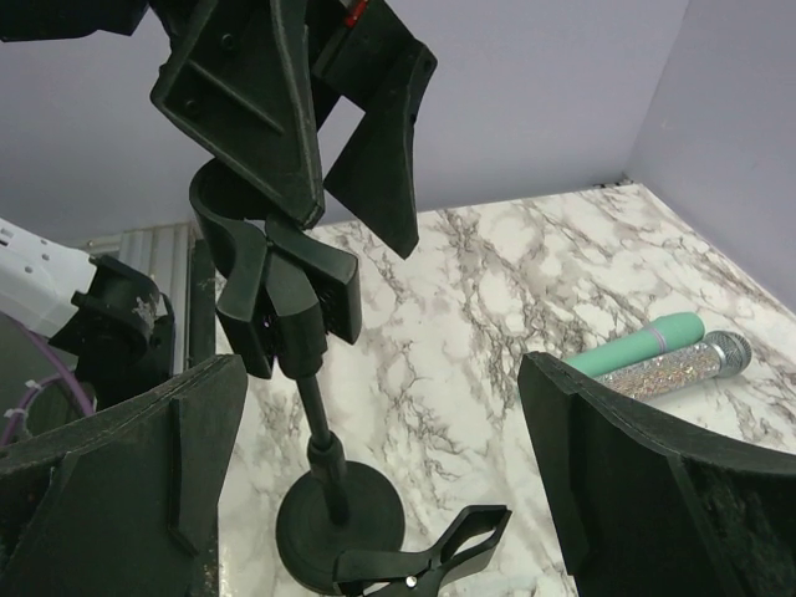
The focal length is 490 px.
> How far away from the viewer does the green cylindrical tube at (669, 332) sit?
Relative to the camera, the green cylindrical tube at (669, 332) sits at a depth of 54.0 cm.
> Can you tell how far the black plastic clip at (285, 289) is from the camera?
Seen from the camera, the black plastic clip at (285, 289) lies at a depth of 17.4 cm.
